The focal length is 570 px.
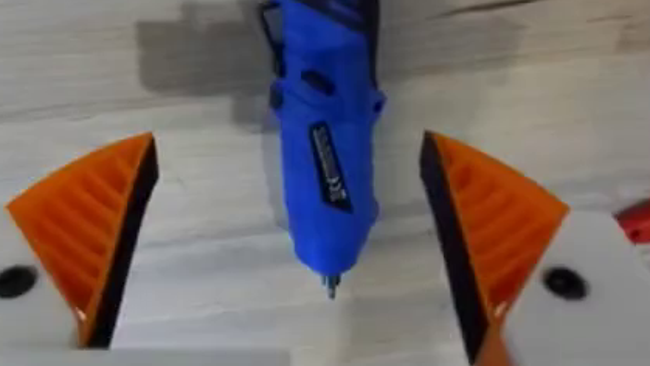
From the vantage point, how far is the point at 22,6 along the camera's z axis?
0.841ft

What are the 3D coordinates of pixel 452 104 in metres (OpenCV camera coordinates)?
(0.069, -0.043, 0.315)

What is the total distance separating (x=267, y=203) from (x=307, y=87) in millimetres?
96

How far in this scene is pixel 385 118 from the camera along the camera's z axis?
1.027ft

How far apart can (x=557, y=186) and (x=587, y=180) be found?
18 mm

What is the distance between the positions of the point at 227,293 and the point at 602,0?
0.270 m

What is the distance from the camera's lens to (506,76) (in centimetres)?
31.1

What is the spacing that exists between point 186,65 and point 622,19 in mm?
229

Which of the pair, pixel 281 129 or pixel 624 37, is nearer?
pixel 281 129

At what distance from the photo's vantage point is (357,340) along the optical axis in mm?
394

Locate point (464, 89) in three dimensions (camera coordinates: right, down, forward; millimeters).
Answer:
(75, -51, 311)

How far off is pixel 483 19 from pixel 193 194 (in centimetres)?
18.3

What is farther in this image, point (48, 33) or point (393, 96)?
point (393, 96)

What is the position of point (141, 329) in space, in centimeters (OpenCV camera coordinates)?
(-11.8, 9.4, 36.5)

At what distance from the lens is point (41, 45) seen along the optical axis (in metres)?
0.266

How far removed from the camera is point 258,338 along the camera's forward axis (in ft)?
1.253

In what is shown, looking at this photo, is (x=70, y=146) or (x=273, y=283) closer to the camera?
(x=70, y=146)

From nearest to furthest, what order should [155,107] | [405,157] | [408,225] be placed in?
[155,107]
[405,157]
[408,225]

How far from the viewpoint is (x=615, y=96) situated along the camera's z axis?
0.327 meters

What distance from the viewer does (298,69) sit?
0.831 ft

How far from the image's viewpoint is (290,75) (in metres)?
0.256

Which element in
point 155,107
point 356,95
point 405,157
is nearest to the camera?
point 356,95

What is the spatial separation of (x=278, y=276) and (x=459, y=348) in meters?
0.144
